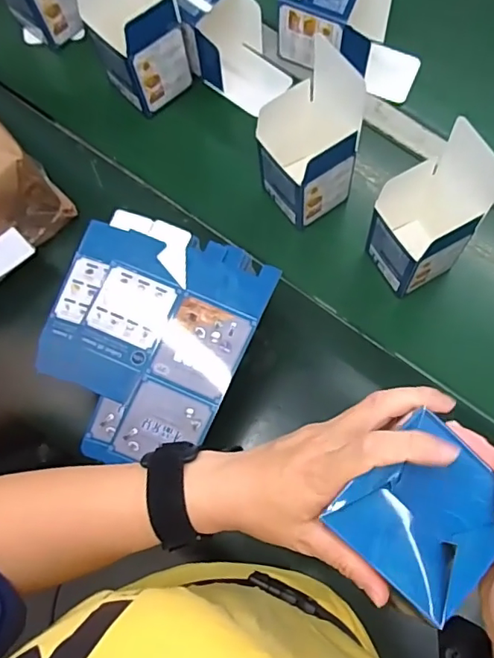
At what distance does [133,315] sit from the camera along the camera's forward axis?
1.742 feet

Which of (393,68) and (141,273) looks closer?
(141,273)

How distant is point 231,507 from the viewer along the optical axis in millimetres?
282

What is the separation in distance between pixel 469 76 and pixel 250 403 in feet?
1.739

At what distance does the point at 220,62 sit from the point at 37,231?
30.4 cm

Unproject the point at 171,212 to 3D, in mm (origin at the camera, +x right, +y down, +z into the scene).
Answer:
(-86, -135, 698)

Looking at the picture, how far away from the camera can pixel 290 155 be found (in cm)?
64.2

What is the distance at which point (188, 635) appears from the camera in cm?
21.3

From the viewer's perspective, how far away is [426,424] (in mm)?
260

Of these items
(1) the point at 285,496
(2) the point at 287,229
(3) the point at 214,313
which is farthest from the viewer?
(2) the point at 287,229

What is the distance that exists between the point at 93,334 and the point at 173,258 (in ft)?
0.353

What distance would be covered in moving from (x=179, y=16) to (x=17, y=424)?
587mm

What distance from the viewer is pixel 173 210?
70.0 centimetres

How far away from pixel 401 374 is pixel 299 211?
228mm

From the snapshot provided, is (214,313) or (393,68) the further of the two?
(393,68)

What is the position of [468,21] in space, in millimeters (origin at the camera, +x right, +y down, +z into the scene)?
(304, -402, 724)

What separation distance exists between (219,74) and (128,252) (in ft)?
1.042

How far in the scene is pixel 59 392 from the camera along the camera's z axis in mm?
792

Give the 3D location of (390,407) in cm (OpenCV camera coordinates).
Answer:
(8.2, 4.6, 27.6)

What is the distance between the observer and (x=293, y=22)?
0.695m

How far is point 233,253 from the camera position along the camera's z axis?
53.7cm

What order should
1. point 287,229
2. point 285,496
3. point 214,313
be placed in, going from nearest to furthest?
point 285,496 < point 214,313 < point 287,229
